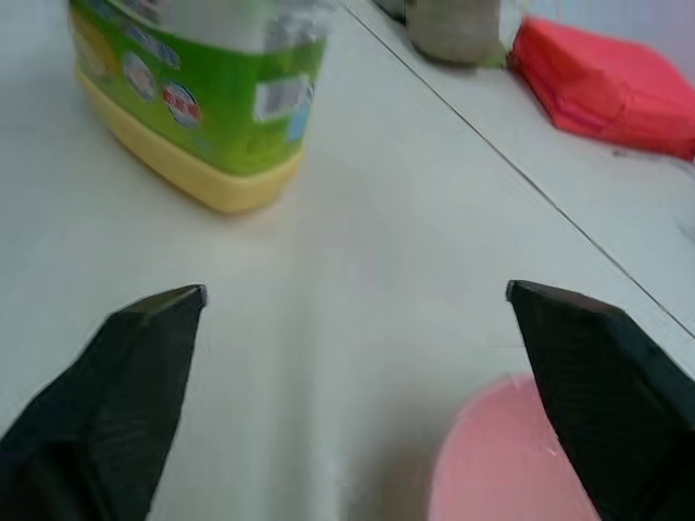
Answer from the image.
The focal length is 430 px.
The bottle located at [196, 98] sits 182 mm from the camera.
Comparing the spot at pixel [485, 151] with the spot at pixel [294, 111], the nearer to the camera is the spot at pixel [294, 111].
Comparing the spot at pixel [314, 389] with the spot at pixel [314, 505], the object at greater depth is the spot at pixel [314, 389].
From the viewpoint of this photo, the spot at pixel [191, 157] is 206 mm away.
In camera coordinates, the spot at pixel [374, 35] has a depth of 444 mm.
The spot at pixel [189, 35] is at a depth of 162 mm.
